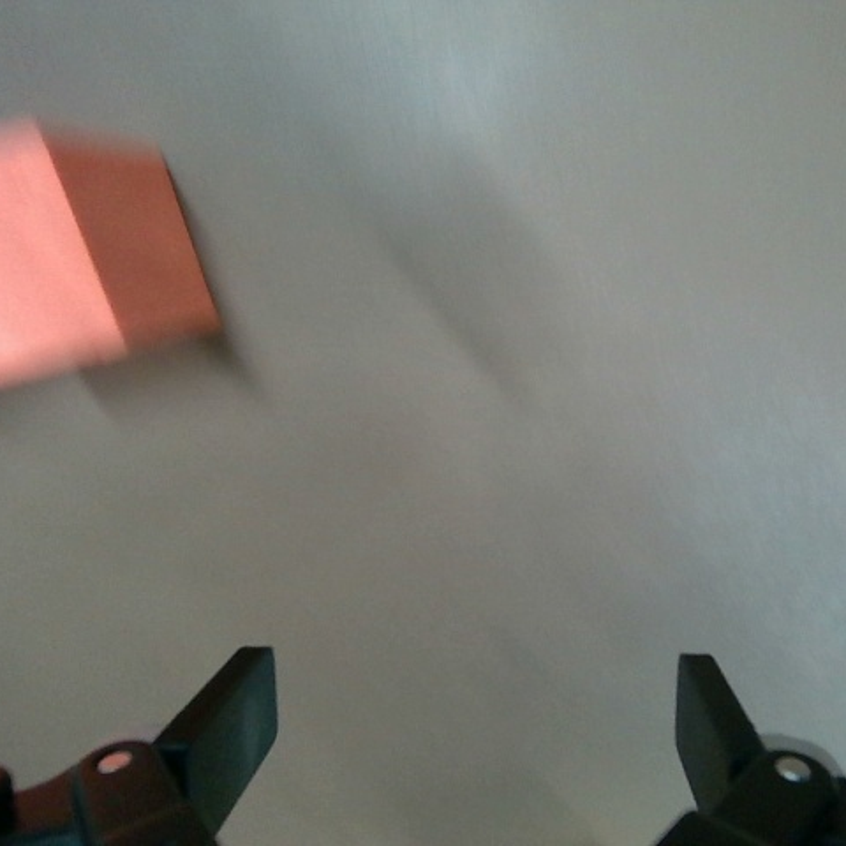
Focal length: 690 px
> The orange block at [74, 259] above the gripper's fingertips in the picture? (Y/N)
Y
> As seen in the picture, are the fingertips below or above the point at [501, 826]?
above
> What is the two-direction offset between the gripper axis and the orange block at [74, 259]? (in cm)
11.5 cm left, 10.7 cm up
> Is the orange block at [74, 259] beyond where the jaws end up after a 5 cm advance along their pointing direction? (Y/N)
N
